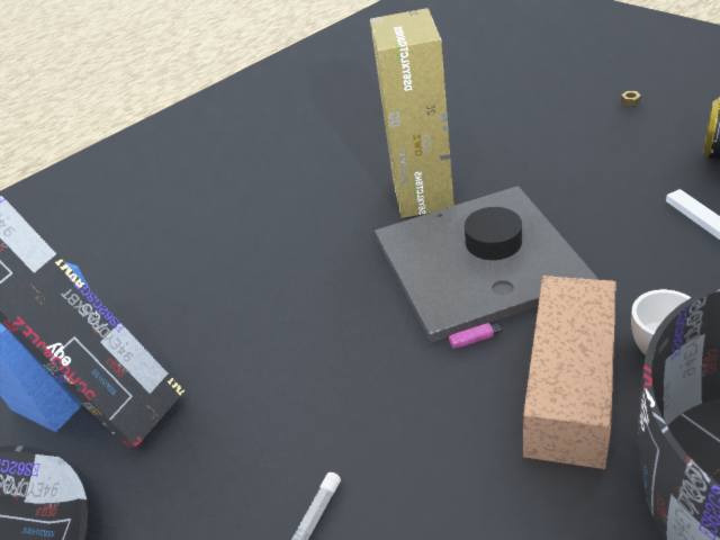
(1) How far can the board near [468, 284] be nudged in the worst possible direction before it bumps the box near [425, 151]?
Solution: 0.7 cm
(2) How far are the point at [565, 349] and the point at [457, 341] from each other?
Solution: 9.0 cm
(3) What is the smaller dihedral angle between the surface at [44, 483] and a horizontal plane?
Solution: 29°
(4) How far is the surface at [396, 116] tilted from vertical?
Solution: 0°
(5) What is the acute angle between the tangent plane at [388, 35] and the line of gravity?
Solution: 90°
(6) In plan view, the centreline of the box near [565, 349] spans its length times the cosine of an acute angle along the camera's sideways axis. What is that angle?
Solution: 74°
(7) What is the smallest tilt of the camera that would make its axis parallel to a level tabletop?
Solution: 41°
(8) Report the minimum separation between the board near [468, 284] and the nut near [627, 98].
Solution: 18.0 cm
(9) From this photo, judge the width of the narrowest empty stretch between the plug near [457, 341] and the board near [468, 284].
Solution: 0.4 cm
